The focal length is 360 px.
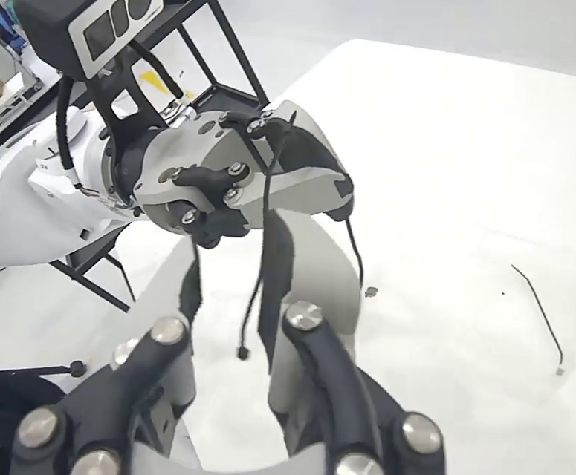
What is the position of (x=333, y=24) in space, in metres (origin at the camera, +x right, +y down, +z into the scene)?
(0.269, -1.280, 2.162)

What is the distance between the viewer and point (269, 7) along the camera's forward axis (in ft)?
9.076

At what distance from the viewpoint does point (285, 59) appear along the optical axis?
7.004 feet

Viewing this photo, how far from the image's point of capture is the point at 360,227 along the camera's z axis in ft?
1.433

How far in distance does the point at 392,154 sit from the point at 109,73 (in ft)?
1.215

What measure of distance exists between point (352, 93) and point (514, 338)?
0.421 m

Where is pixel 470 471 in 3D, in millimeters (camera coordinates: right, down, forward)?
(129, 169, 278)

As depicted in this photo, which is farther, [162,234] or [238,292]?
[162,234]

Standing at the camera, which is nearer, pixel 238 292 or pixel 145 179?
pixel 145 179

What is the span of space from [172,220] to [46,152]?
0.502 ft

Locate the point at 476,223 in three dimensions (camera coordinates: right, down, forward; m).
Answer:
(0.186, -0.011, 0.385)

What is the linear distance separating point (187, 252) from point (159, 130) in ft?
0.483

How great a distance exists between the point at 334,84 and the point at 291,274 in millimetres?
605

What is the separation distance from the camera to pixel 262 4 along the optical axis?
2855mm

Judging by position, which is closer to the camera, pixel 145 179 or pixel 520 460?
pixel 145 179

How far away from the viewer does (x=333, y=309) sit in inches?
3.44

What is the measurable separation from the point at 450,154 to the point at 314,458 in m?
0.446

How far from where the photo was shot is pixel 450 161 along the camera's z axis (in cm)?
44.2

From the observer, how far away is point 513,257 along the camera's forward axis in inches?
13.93

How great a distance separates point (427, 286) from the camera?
36.7cm

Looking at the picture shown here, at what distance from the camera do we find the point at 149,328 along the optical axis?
8.3cm

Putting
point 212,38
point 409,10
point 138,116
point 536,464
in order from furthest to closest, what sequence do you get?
point 212,38 > point 409,10 > point 536,464 > point 138,116

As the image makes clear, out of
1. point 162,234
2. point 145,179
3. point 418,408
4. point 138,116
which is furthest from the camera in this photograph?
point 162,234
